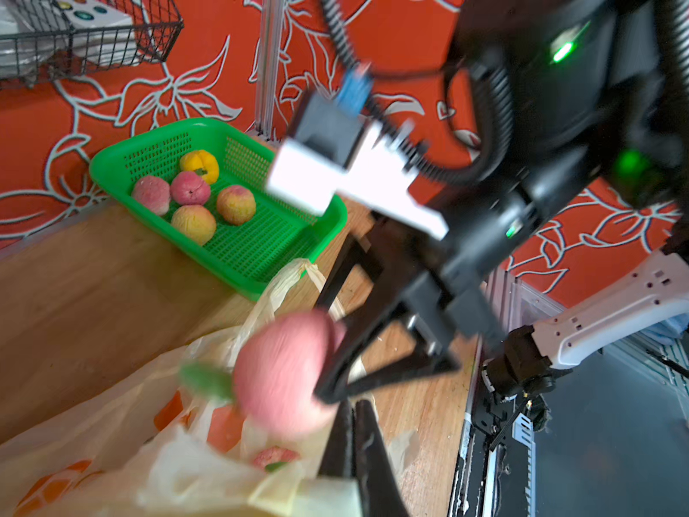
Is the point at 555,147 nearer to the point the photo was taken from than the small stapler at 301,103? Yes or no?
No small stapler in view, so I can't say.

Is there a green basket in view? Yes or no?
yes

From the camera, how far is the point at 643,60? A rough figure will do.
4 inches

